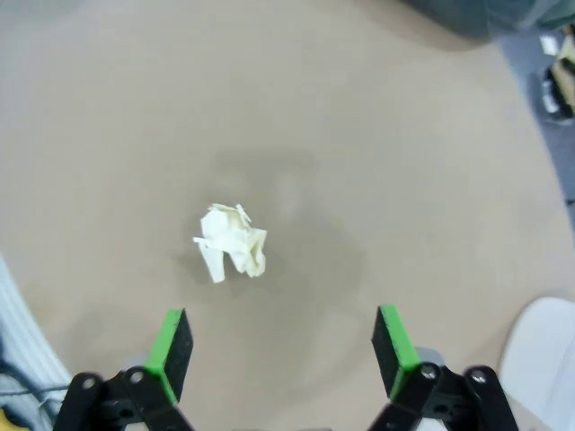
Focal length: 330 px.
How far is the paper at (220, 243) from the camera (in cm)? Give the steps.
Actual span ≈ 5.0 cm
Endpoints: (196, 243), (263, 243)
Span in pixels = 263 - 196 = 67 px
Distance from the camera = focal length * actual span / span in pixels = 330 * 5.0 / 67 = 24.6 cm
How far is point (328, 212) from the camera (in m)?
0.276
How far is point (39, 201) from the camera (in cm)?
25.0
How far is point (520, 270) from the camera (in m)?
0.300
